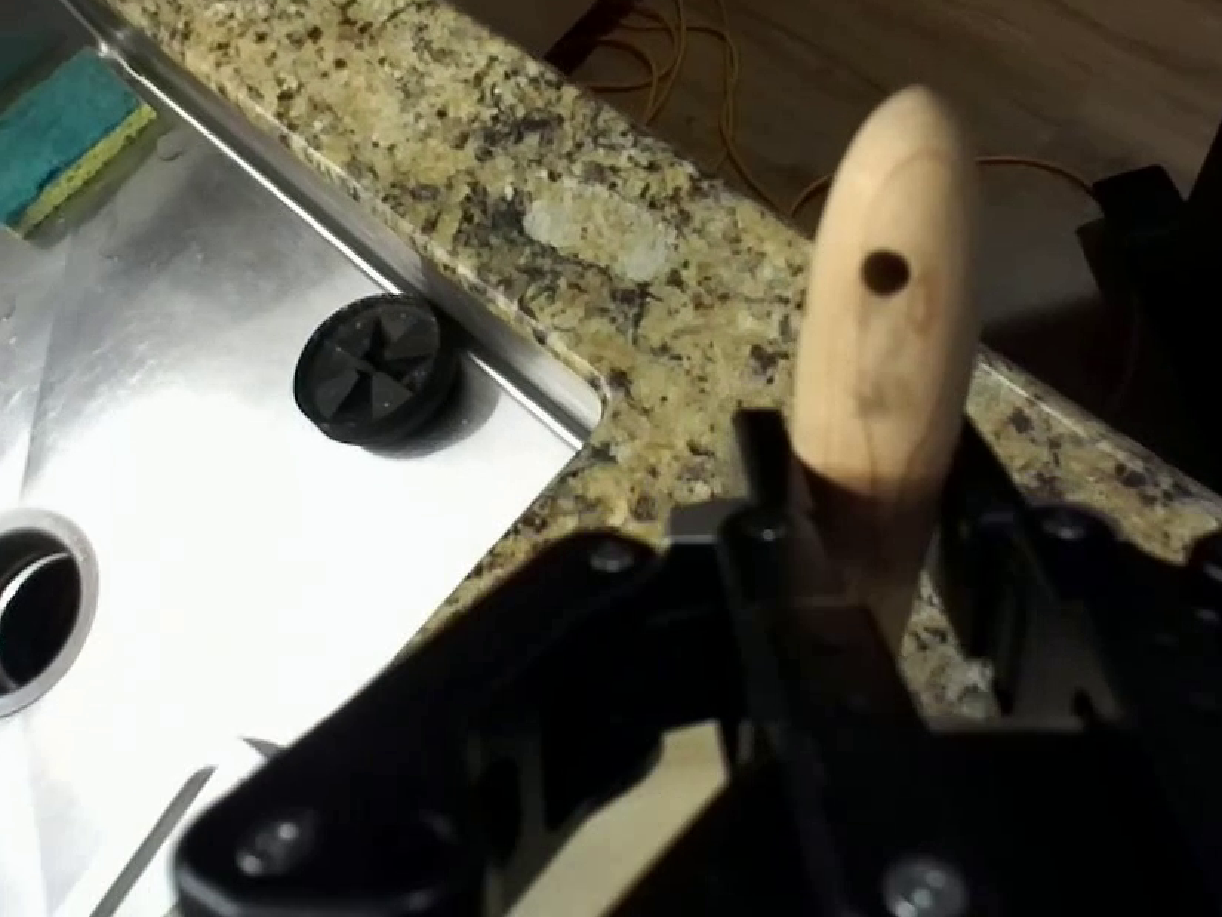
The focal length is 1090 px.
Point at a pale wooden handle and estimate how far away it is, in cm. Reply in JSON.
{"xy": [890, 326], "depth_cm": 13.6}
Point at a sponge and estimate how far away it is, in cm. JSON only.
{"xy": [74, 114], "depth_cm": 66.7}
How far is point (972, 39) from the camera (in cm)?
137.4
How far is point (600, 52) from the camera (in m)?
1.478
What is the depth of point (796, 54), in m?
1.418
